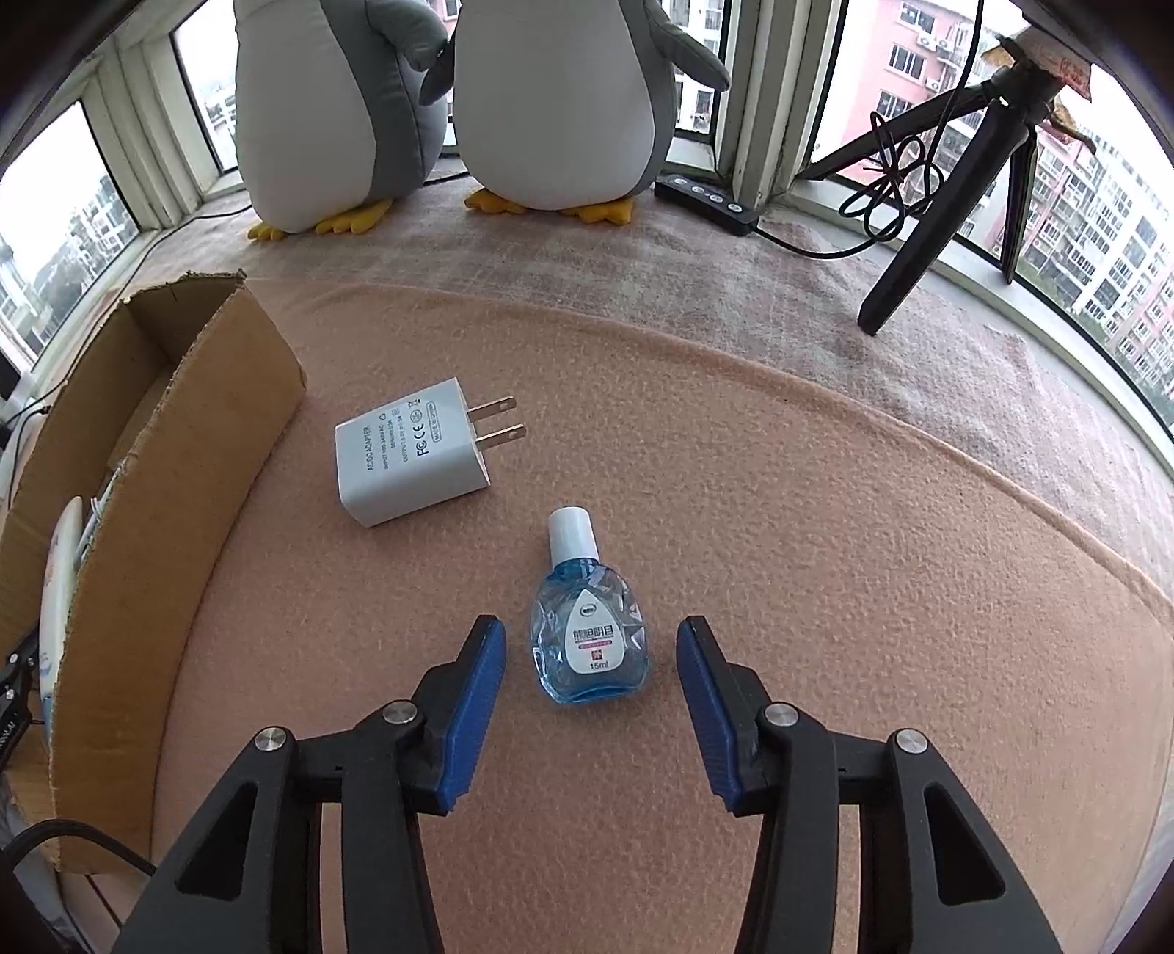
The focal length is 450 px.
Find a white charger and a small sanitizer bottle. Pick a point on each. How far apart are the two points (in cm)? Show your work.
White charger: at (409, 455), depth ≈ 12.9 cm
Small sanitizer bottle: at (588, 641), depth ≈ 11.2 cm
Offset across the image ≈ 7.3 cm
Depth offset = 12.9 - 11.2 = 1.7 cm
Total distance = sqrt(offset across the image^2 + depth offset^2) = sqrt(7.3^2 + 1.7^2) = 7.5 cm
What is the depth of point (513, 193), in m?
0.209
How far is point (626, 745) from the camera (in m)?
0.115
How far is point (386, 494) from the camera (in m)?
0.129
